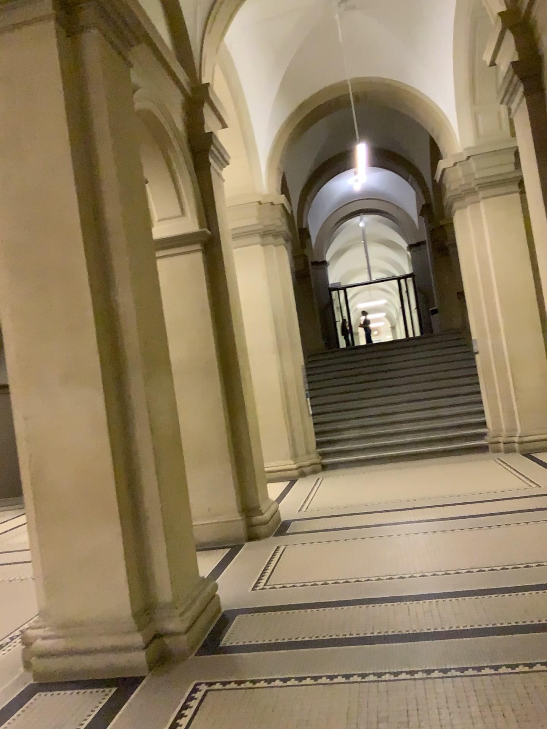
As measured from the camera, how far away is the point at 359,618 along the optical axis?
3707 millimetres

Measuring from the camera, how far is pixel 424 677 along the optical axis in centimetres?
291

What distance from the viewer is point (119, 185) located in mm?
3961

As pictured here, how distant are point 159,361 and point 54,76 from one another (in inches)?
73.4

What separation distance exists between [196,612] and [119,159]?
116 inches

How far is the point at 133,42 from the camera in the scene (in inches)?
174

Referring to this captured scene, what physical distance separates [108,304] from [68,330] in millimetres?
293

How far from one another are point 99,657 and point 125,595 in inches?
14.0

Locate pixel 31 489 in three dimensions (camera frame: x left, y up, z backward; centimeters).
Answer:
(147, -82, -372)

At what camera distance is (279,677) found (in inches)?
122

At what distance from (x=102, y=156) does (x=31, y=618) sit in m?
2.96

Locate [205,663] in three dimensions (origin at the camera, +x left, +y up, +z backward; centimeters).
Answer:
(37, -170, -337)

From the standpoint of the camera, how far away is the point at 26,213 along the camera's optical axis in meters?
3.76

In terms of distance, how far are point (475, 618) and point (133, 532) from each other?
2072 millimetres

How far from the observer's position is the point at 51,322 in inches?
145

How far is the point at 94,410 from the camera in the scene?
3.64 meters

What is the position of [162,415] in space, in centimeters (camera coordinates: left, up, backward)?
(70, -38, -386)

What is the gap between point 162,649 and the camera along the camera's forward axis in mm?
3449
